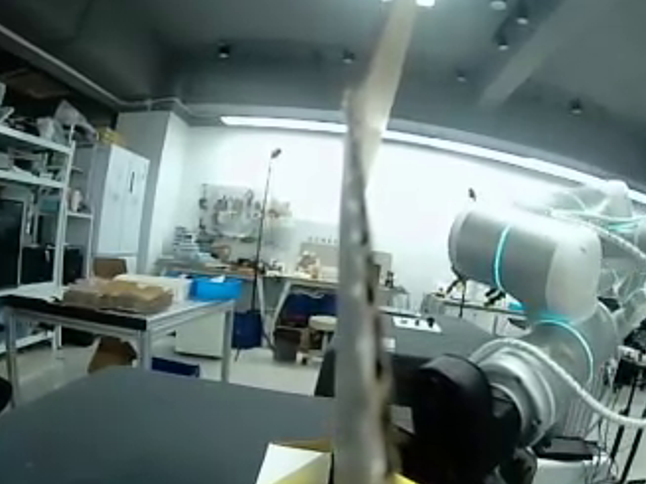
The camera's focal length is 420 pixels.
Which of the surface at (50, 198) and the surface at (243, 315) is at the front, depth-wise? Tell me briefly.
The surface at (50, 198) is closer to the camera.

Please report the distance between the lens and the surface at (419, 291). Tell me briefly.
469 cm from the camera.

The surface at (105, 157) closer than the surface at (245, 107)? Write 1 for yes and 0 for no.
1

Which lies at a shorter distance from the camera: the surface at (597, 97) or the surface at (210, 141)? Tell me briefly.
Should be the surface at (597, 97).

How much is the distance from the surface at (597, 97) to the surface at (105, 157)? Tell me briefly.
Looks like 508 cm.

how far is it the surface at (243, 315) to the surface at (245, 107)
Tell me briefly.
Straight line: 233 cm.

